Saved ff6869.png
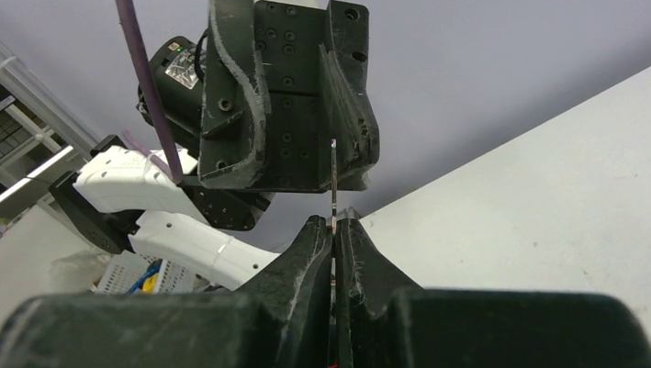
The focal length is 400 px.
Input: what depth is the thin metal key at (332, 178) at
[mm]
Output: Looks like 170 mm.
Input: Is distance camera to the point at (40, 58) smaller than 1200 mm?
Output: Yep.
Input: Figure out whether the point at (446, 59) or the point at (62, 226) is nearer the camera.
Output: Closer: the point at (446, 59)
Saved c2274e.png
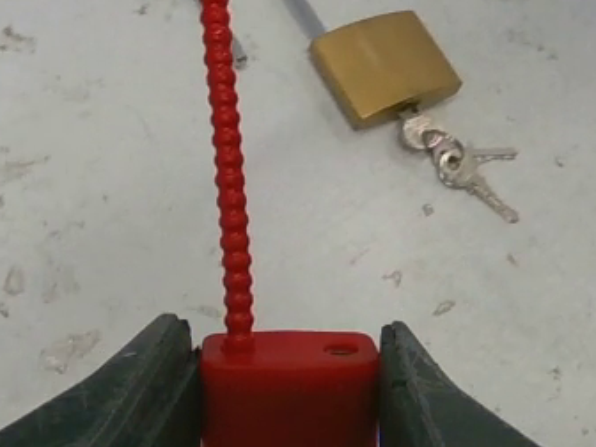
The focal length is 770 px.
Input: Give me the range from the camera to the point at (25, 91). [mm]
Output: The point at (25, 91) sits about 311 mm away.
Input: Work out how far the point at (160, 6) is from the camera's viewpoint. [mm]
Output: Estimated at 346 mm.
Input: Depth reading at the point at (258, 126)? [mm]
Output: Approximately 331 mm.
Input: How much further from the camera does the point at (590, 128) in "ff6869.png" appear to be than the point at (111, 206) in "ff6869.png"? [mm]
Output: Estimated 132 mm.
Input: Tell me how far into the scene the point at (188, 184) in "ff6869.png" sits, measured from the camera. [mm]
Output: 349 mm, roughly.
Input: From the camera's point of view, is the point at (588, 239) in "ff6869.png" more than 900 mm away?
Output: Nope.
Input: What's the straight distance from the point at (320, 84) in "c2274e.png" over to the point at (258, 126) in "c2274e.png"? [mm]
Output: About 39 mm apart.
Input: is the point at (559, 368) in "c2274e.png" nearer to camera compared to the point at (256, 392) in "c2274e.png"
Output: Nope.
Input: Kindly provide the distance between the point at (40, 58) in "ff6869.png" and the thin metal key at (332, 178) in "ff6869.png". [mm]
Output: Straight line: 653 mm.
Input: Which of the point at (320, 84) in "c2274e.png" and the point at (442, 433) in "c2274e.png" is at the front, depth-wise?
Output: The point at (442, 433) in "c2274e.png", I think.
